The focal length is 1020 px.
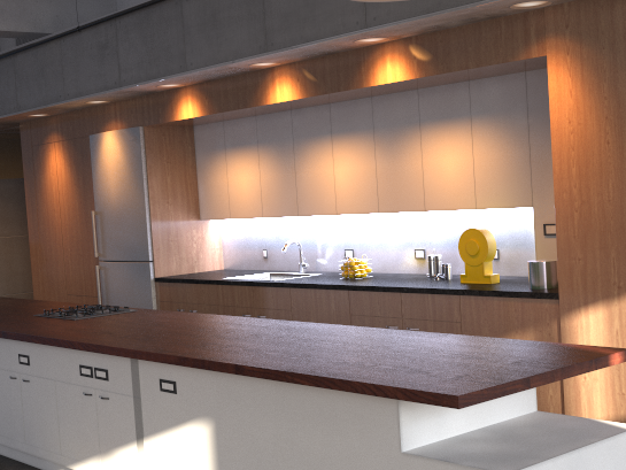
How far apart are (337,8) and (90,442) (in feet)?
10.2

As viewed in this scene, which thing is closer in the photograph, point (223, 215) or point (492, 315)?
point (492, 315)

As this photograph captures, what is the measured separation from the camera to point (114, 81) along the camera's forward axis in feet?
28.6

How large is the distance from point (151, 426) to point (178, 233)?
4.14 m

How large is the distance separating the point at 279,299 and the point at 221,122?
6.93ft

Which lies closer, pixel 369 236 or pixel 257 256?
pixel 369 236

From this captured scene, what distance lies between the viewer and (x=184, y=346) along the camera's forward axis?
5405mm

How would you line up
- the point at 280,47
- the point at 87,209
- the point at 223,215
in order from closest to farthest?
1. the point at 280,47
2. the point at 223,215
3. the point at 87,209

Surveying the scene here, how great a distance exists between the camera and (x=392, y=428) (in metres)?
4.14

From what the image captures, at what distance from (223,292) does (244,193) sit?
1.04 metres

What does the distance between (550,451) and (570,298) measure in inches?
82.5

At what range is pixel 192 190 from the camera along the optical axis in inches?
381

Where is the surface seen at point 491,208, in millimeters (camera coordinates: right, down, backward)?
(1231, -182, -7047)

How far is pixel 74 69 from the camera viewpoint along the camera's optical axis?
30.3 feet

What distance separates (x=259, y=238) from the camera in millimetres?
9432

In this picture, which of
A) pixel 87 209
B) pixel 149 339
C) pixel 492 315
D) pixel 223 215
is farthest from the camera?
pixel 87 209

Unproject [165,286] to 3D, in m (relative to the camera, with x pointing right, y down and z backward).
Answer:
(-1.34, 0.47, -9.26)

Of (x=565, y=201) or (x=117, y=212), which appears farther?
(x=117, y=212)

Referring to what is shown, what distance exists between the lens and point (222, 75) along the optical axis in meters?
8.16

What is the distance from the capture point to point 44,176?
10.9 metres

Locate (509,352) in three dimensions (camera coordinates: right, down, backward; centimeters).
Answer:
(88, 53, -455)

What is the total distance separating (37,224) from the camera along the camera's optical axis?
11.1 metres

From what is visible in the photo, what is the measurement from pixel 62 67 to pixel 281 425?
5.72m
